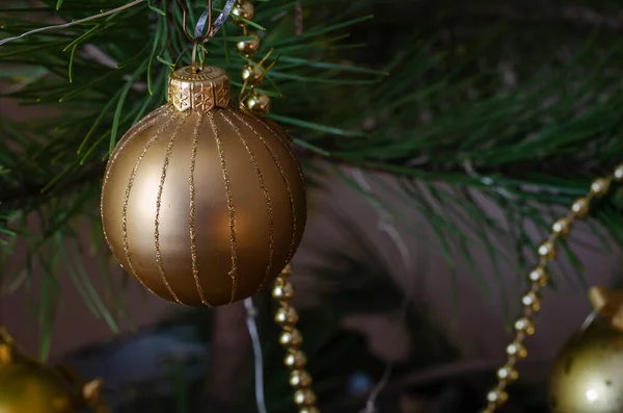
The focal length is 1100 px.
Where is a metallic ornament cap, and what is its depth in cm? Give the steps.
Location: (198, 88)
Endpoints: (168, 91), (228, 87)
Span in pixels = √((228 - 168)² + (91 - 87)²) = 60 px
Real span ≈ 1.8 cm
Depth = focal length · real span / span in pixels = 1100 · 1.8 / 60 = 33.0 cm
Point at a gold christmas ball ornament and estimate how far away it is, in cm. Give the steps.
Location: (204, 196)
Endpoints: (191, 69), (210, 304)
Span in pixels = √((210 - 191)² + (304 - 69)²) = 236 px
Real span ≈ 7.0 cm
Depth = focal length · real span / span in pixels = 1100 · 7.0 / 236 = 32.6 cm
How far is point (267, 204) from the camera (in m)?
0.327
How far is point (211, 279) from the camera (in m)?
0.328
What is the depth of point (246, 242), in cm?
32.5
